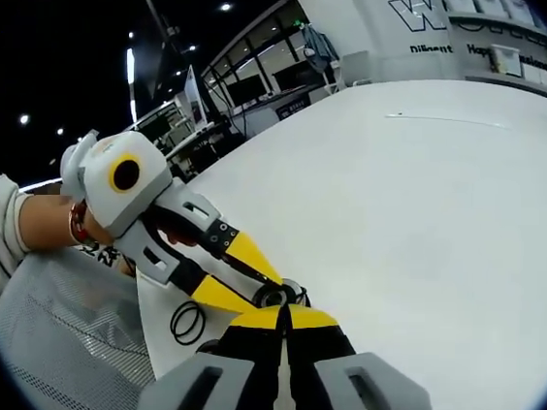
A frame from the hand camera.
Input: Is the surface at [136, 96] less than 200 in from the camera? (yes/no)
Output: yes
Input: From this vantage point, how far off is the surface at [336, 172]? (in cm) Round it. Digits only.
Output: 28
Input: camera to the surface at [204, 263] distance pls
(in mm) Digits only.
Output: 236
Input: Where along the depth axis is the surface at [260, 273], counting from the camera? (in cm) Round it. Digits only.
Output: 14
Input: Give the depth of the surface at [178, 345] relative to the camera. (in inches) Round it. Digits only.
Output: 6
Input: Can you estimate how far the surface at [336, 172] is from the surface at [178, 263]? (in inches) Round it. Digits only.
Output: 9
